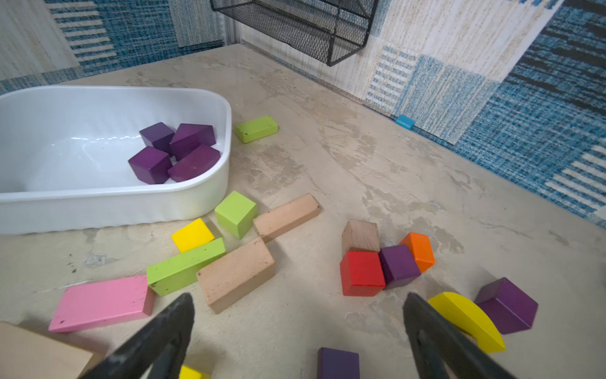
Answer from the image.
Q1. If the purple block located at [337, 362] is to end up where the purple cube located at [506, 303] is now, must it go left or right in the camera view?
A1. right

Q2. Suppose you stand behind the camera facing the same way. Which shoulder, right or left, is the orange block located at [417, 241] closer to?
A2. right

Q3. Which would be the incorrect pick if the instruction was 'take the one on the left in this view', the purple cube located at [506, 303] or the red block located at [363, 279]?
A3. the purple cube

